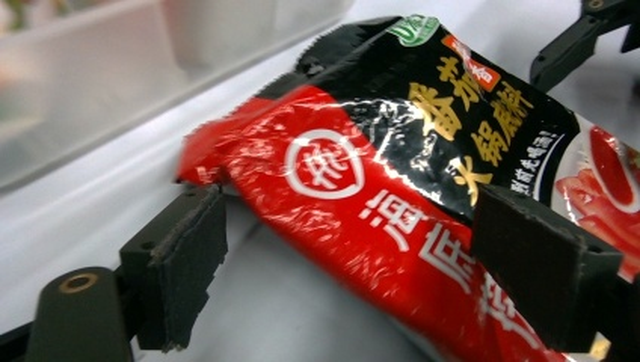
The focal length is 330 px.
The point at (328,86) has a depth from the camera of 0.113 m.
The distance from the camera to the point at (346,38) is 0.157 m.
Comparing how far the point at (317,64) and the point at (518,236) are from the camera, the farther is the point at (317,64).
The camera is separated from the point at (498,341) by 0.081 m.
Of the point at (560,258) and the point at (464,20), the camera is closer to the point at (560,258).
Taking depth into account, the point at (518,236) and the point at (560,258) are 0.010 m apart.
